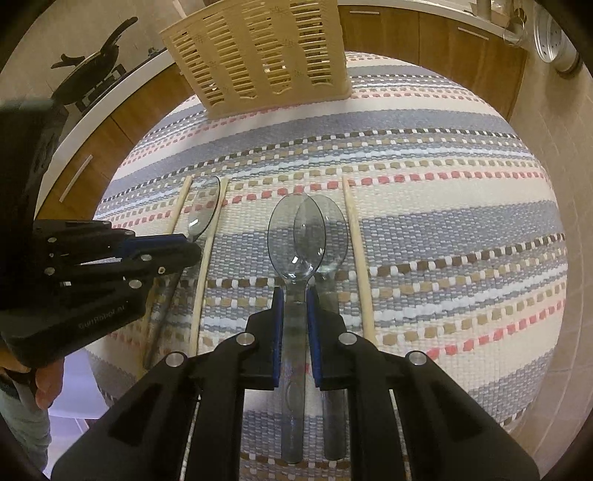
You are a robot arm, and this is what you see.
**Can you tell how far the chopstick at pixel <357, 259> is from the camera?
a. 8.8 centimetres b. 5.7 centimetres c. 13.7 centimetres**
c

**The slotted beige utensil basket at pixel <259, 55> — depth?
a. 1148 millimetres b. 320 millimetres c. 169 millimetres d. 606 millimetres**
c

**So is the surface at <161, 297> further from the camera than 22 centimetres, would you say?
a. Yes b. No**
b

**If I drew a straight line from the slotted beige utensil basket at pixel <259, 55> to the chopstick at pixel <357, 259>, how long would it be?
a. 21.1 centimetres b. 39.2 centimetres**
a

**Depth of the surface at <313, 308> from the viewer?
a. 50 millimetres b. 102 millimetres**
b

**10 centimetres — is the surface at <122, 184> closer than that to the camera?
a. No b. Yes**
a

